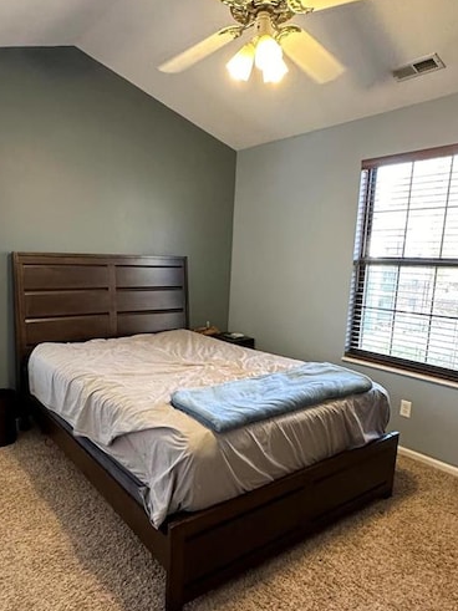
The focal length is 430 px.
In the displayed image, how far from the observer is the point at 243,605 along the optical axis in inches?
70.5

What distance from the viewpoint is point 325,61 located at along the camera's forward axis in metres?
2.94

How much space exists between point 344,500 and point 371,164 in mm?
2460

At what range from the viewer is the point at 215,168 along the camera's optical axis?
4497 millimetres

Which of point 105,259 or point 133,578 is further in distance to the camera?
point 105,259

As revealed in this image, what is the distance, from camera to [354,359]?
3.70 metres

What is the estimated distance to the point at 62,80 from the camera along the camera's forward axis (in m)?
3.41

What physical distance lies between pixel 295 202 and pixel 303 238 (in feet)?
1.13

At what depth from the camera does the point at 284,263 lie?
4209mm

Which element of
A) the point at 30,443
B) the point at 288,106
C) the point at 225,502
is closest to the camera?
the point at 225,502

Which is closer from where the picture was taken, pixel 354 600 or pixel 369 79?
pixel 354 600

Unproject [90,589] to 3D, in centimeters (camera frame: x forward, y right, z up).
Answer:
(179, -61, -124)

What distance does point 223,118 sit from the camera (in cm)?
410

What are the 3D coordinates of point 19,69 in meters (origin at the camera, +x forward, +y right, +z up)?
(3.19, -1.59, 1.77)

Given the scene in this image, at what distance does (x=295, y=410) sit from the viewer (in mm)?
2129

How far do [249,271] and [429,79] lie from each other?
7.18 feet

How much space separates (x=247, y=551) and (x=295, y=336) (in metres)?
2.40

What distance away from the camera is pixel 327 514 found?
233 cm

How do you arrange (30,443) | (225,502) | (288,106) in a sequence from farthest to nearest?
(288,106)
(30,443)
(225,502)

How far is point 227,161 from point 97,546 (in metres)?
3.74

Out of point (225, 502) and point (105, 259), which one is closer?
point (225, 502)

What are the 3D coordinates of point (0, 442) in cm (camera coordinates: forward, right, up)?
(300, -169, -101)

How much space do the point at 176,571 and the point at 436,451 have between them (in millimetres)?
2298
